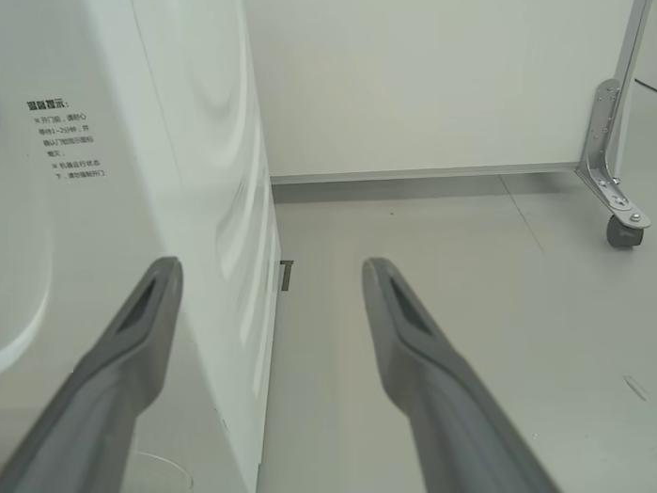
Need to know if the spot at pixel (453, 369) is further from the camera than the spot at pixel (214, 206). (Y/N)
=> N.
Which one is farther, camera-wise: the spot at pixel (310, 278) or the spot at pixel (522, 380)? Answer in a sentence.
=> The farther one is the spot at pixel (310, 278).
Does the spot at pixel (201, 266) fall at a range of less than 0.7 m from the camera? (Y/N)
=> Y.
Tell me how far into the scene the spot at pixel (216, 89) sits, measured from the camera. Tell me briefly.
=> Approximately 0.389 m.
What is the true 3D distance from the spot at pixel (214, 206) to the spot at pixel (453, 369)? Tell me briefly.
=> About 0.312 m apart.
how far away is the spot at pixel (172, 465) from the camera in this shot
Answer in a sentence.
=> The camera is 0.416 m from the spot at pixel (172, 465).
